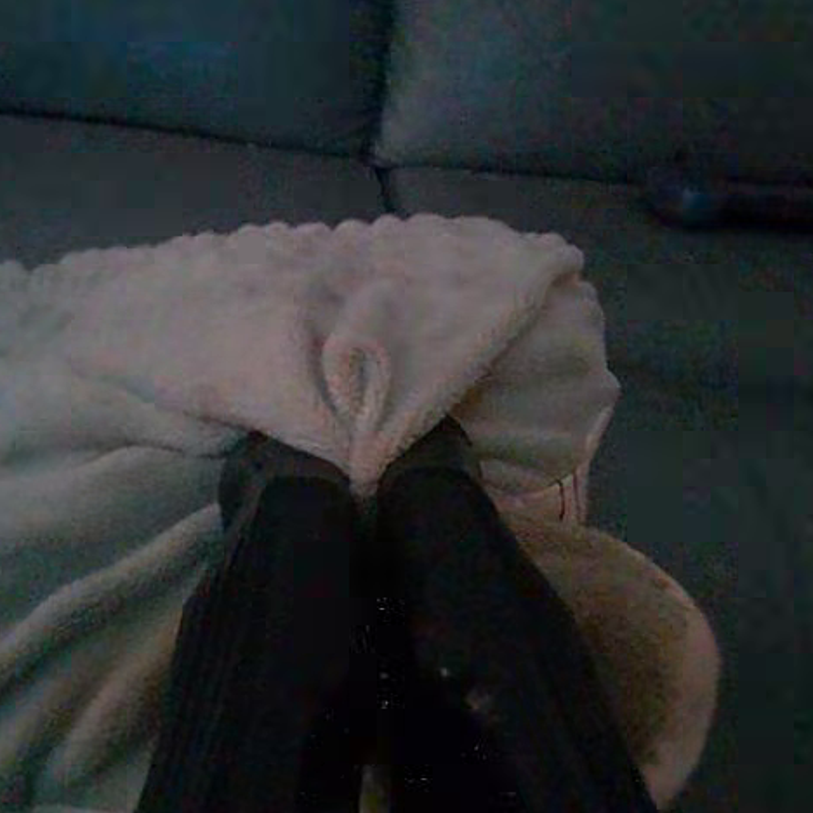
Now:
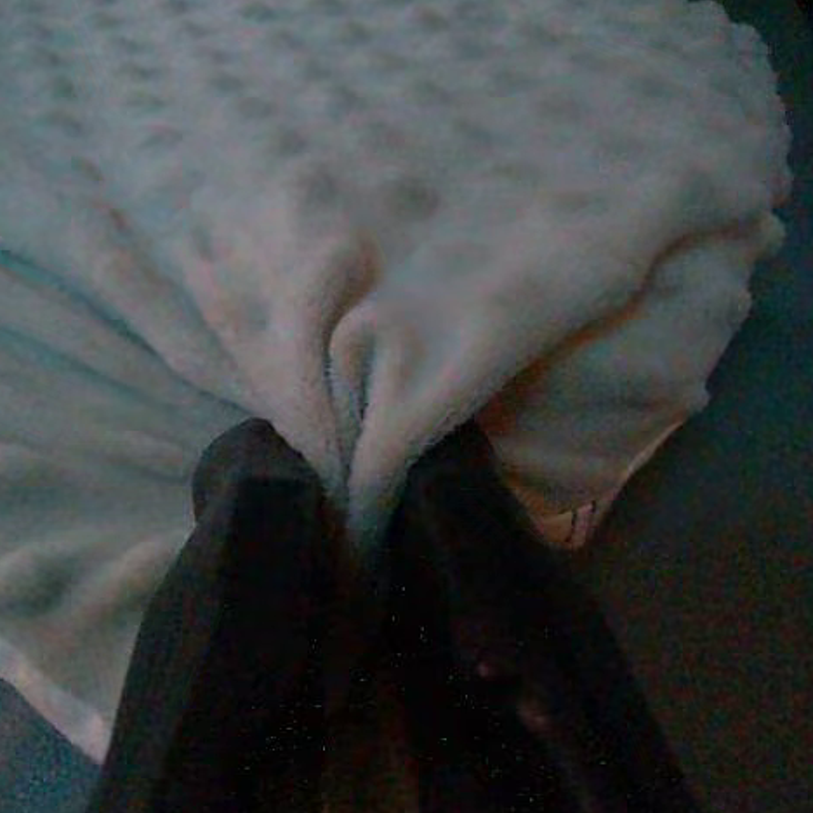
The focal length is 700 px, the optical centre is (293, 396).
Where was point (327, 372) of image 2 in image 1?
moved
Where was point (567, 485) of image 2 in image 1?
on the gripper
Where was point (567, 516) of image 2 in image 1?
on the gripper
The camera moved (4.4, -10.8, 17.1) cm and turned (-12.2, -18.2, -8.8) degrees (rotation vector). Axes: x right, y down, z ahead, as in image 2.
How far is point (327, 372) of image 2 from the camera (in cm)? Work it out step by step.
In image 1: it moved, so can't triangulate
Estimated depth ≈ 8.6 cm
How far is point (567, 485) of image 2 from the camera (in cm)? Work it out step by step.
In image 1: it moves with the camera, so can't triangulate
Estimated depth ≈ 10.8 cm
